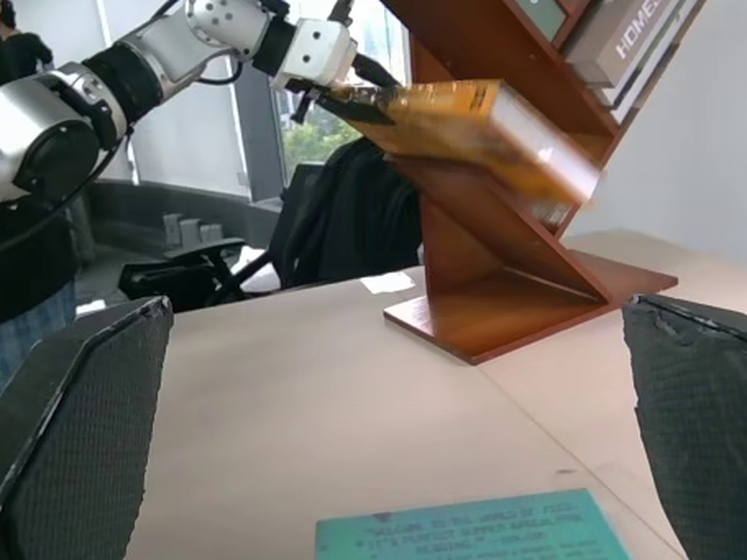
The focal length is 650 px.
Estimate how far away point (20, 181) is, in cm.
42.9
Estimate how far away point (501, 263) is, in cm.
75.7
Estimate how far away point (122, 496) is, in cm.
7.8
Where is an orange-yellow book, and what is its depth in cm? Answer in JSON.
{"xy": [478, 123], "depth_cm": 46.3}
